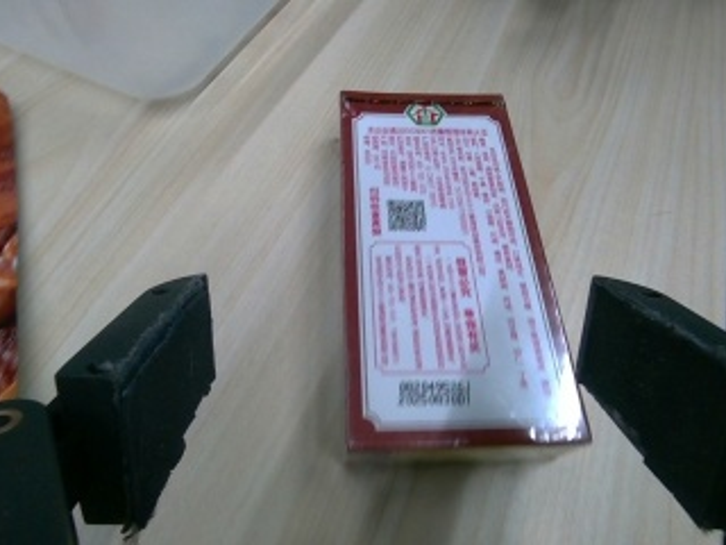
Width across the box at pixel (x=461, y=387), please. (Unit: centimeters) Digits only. 5.6
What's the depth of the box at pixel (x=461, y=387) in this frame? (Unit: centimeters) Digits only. 12.0
